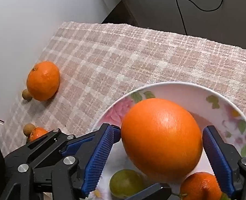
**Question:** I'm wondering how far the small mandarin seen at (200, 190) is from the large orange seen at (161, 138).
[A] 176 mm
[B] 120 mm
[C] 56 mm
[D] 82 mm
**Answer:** C

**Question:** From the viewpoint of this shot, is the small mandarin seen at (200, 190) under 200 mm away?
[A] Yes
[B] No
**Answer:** A

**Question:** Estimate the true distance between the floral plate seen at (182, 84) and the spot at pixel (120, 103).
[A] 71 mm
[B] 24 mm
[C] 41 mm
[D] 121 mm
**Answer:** A

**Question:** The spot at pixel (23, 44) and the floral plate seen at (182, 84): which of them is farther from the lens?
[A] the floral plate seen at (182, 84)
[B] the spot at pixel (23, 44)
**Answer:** B

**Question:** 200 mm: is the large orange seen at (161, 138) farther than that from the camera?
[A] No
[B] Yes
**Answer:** A

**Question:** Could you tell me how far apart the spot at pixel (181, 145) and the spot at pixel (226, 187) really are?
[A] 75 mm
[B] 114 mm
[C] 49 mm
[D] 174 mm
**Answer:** C

